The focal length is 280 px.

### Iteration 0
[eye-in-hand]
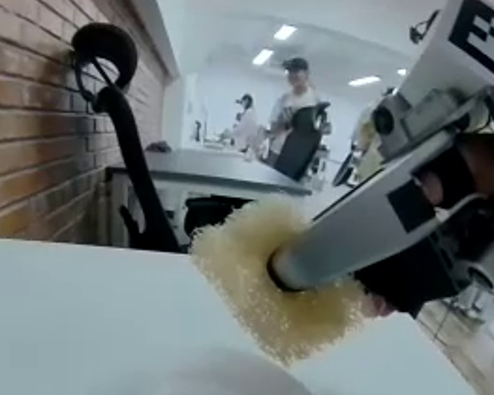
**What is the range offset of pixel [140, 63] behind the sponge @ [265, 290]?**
133.8cm

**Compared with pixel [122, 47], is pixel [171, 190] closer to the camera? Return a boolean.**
False

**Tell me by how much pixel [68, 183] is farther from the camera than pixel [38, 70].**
18.3cm

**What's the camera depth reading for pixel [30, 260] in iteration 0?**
25.9cm


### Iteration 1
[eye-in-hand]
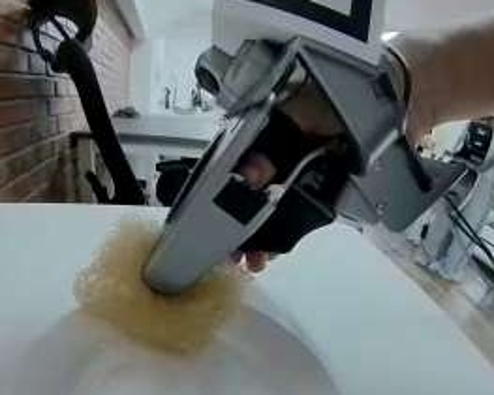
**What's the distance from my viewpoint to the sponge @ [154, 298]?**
14.0cm

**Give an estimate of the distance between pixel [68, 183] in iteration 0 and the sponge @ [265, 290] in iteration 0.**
73.4cm

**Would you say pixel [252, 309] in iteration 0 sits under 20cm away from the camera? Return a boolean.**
True

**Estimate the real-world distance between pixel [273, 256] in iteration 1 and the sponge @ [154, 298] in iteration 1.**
8.7cm

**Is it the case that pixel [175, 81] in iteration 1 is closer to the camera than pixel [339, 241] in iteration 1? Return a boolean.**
False

